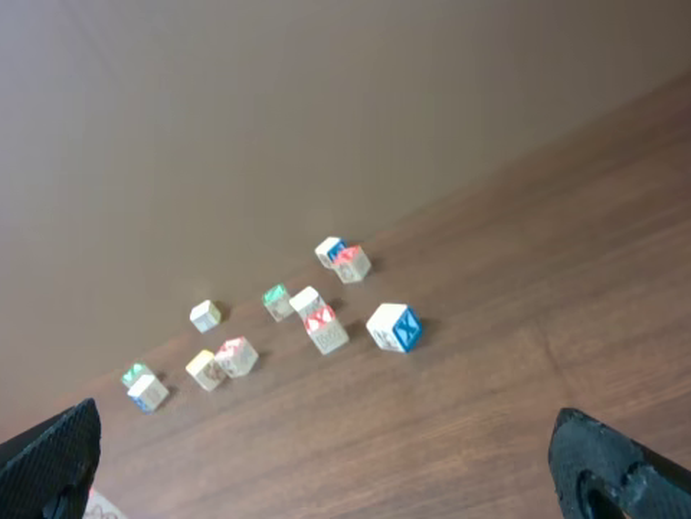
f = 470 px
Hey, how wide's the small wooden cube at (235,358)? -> 4.2 cm
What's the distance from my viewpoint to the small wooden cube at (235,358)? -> 51.6 cm
